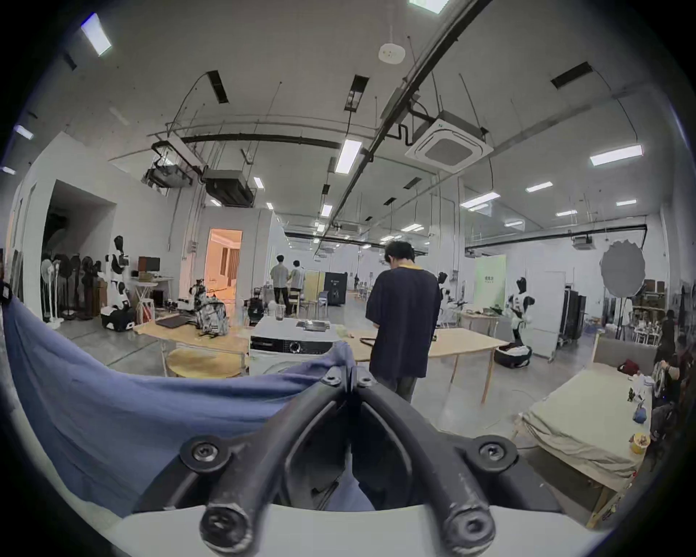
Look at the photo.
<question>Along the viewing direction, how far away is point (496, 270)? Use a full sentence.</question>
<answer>The camera sees point (496, 270) at a depth of 3.94 m.</answer>
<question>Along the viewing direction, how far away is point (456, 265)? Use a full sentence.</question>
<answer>The camera sees point (456, 265) at a depth of 6.19 m.</answer>
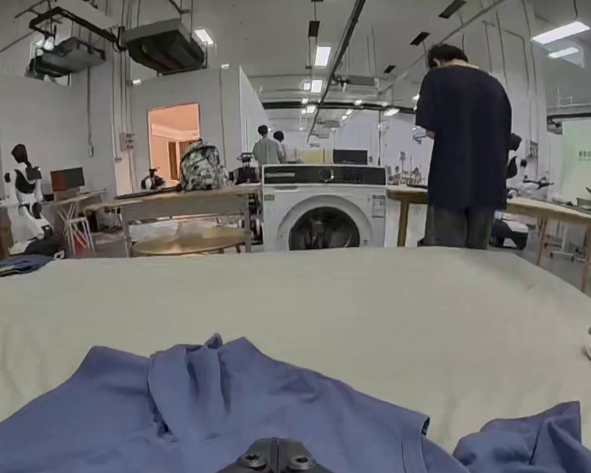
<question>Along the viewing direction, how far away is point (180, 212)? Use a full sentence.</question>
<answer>The camera sees point (180, 212) at a depth of 1.63 m.</answer>
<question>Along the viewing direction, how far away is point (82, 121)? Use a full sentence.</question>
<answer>The camera sees point (82, 121) at a depth of 5.16 m.</answer>
